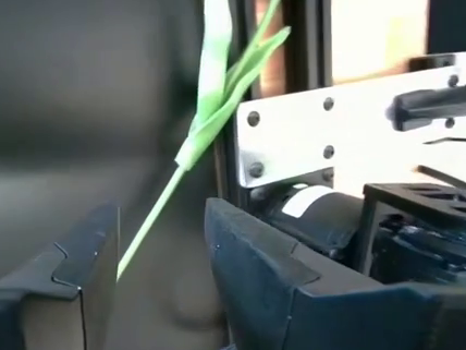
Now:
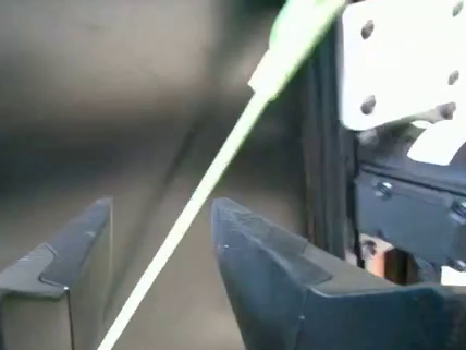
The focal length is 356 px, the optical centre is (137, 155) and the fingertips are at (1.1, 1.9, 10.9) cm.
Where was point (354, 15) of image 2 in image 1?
[245, 110]
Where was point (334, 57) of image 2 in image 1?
[232, 138]
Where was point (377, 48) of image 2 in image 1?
[265, 131]
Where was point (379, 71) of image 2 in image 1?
[268, 146]
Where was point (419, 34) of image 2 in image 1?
[298, 122]
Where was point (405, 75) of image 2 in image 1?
[288, 150]
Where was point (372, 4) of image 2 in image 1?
[260, 103]
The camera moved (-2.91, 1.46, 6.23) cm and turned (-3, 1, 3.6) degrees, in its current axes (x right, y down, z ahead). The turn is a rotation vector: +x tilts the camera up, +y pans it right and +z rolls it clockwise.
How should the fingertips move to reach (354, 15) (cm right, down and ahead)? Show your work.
In image 1: (245, 110)
Lens distortion: small
Corrected for the turn = (245, 110) rotated by (3, -1, -3.6) degrees = (236, 85)
Disparity in x = 236 − 354 = -118 px
Pixels from centre = 236 − 137 = 99 px
Depth = (focal length × move right − pixels from centre × move ahead) ÷ disparity = (356 × (-2.91) − 99 × 6.23) ÷ (-118) = (-1035.96 − 616.77) ÷ (-118) = -1652.73 ÷ (-118) = 14.0 cm
Right of the camera = (x − centre x) × depth ÷ focal length = (354 − 137) × 14.0 ÷ 356 = 8.5 cm
Down from the camera = (y − centre y) × depth ÷ focal length = (15 − 155) × 14.0 ÷ 356 = -5.5 cm
From the fingertips = (right, down, depth) − fingertips = (8.5, -5.5, 14.0) − (1.1, 1.9, 10.9) = (7.4, -7.4, 3.1) cm
Between the fingers? no
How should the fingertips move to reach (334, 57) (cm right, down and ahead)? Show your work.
In image 1: (232, 138)
Lens distortion: small
Corrected for the turn = (232, 138) rotated by (3, -1, -3.6) degrees = (224, 114)
Disparity in x = 224 − 334 = -110 px
Pixels from centre = 224 − 137 = 87 px
Depth = (focal length × move right − pixels from centre × move ahead) ÷ disparity = (356 × (-2.91) − 87 × 6.23) ÷ (-110) = (-1035.96 − 542.01) ÷ (-110) = -1577.97 ÷ (-110) = 14.3 cm
Right of the camera = (x − centre x) × depth ÷ focal length = (334 − 137) × 14.3 ÷ 356 = 7.9 cm
Down from the camera = (y − centre y) × depth ÷ focal length = (57 − 155) × 14.3 ÷ 356 = -3.9 cm
From the fingertips = (right, down, depth) − fingertips = (7.9, -3.9, 14.3) − (1.1, 1.9, 10.9) = (6.8, -5.8, 3.4) cm
Between the fingers? no
